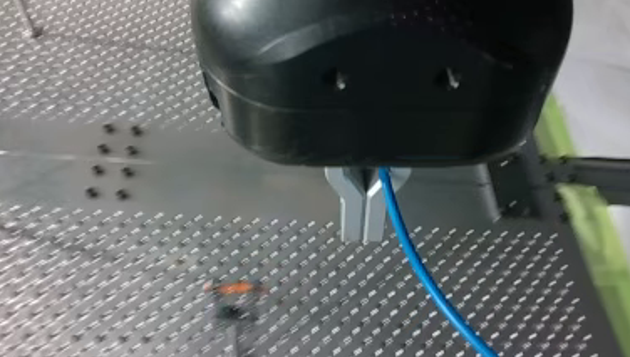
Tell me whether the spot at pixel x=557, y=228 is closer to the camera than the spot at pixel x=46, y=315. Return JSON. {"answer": false}
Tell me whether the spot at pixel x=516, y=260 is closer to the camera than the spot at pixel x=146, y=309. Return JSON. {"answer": false}
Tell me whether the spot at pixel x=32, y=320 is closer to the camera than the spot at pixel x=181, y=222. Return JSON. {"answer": true}
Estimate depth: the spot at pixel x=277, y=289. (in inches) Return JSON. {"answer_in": 19.6}
